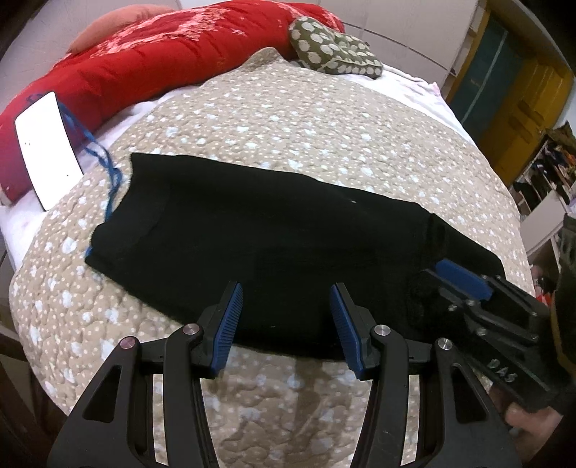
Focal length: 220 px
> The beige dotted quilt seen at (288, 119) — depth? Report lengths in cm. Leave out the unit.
30.2
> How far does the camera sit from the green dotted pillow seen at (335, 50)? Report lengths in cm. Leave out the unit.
46.7
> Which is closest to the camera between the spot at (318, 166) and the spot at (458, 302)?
spot at (458, 302)
